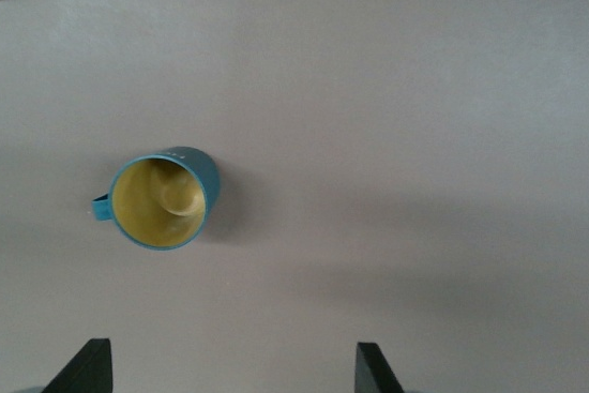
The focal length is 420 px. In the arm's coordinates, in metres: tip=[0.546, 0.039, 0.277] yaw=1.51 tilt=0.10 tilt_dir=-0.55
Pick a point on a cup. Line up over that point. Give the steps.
Cup: at (161, 197)
Where the gripper would land: (264, 200)
Error right in the picture ≈ -0.110 m
Error up in the picture ≈ 0.003 m
Picture right, in the arm's axes = (cos(yaw), sin(yaw)) = (cos(1.51), sin(1.51)) = (0.061, 0.998)
Picture up, in the arm's axes = (-sin(yaw), cos(yaw)) = (-0.998, 0.061)
Move = error right · picture right + error up · picture up = -0.110 · (0.061, 0.998) + 0.003 · (-0.998, 0.061) = (-0.010, -0.110) m
New position = tip + move = (0.546, 0.039) + (-0.010, -0.110) = (0.536, -0.071) m
Length of the move = √((-0.010)² + (-0.110)²) = 0.110 m
Already lined up (within 0.02 m)? 0.110 ≥ 0.02, so no
